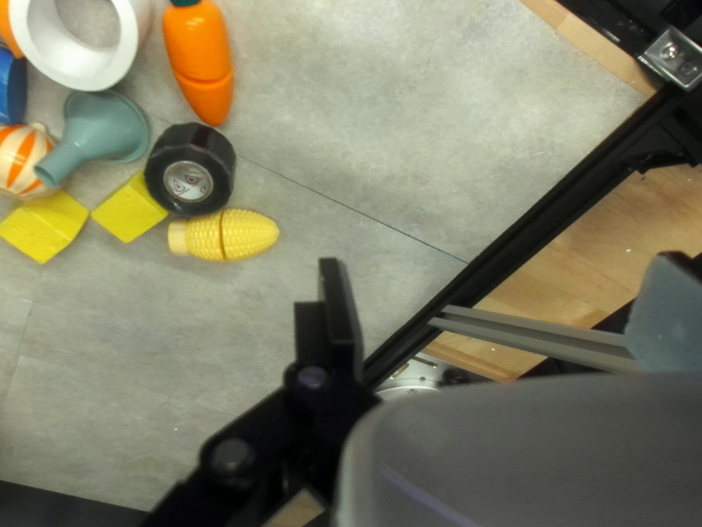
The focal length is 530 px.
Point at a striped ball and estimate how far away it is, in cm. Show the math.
Position in the image: (9, 147)
Endpoints: (10, 125), (16, 196)
Apparent size = √((16 - 10)² + (196 - 125)²) = 71 px
True size ≈ 4.3 cm
Depth = focal length · true size / apparent size = 530 · 4.3 / 71 = 32.1 cm
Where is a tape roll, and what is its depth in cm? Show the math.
Position in the image: (192, 158)
Endpoints: (149, 155), (232, 183)
Apparent size = √((232 - 149)² + (183 - 155)²) = 88 px
True size ≈ 5.4 cm
Depth = focal length · true size / apparent size = 530 · 5.4 / 88 = 32.5 cm
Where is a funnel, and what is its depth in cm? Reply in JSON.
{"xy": [104, 119], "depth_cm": 32.2}
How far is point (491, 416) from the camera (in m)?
0.08
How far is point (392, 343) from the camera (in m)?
0.49
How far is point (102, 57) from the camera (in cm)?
29.3
